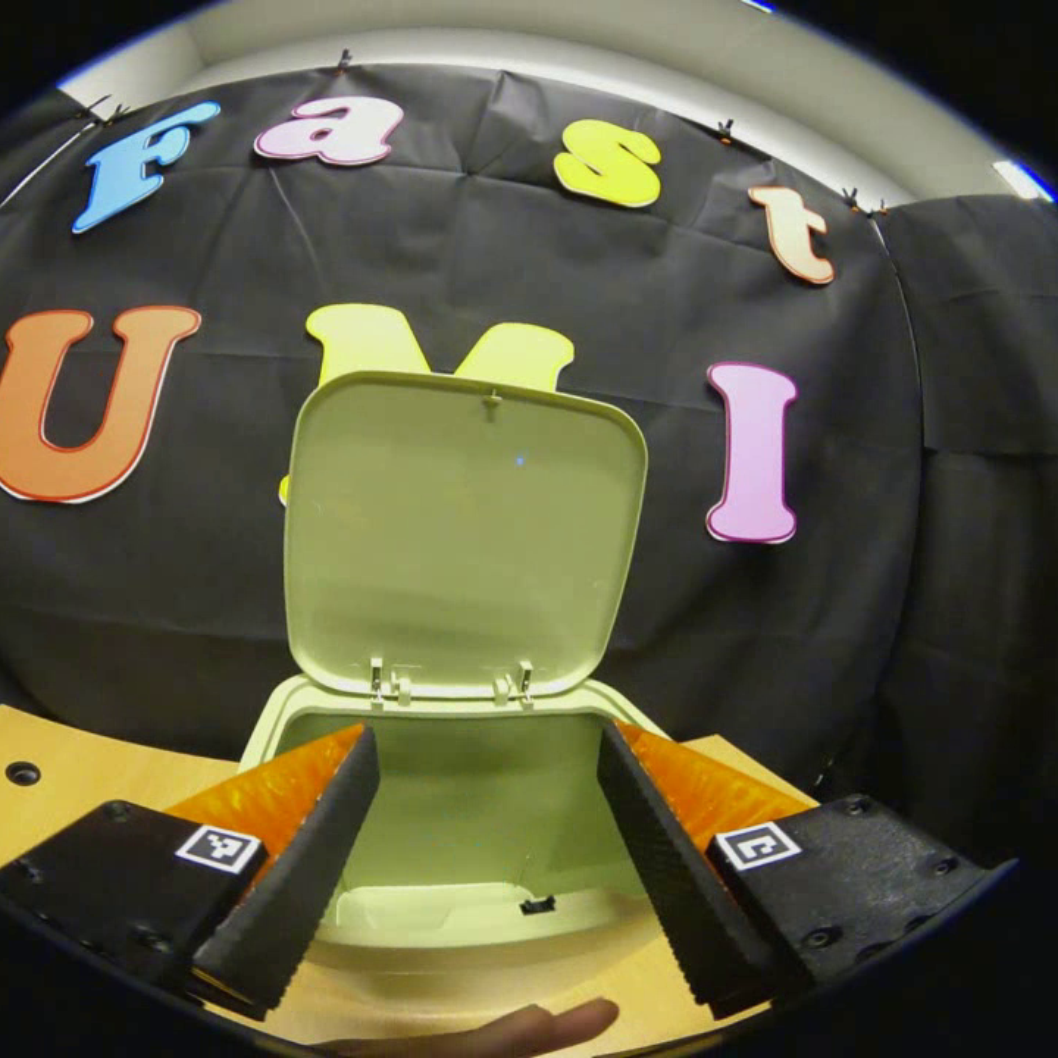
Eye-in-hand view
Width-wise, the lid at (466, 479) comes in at 17.9 cm.
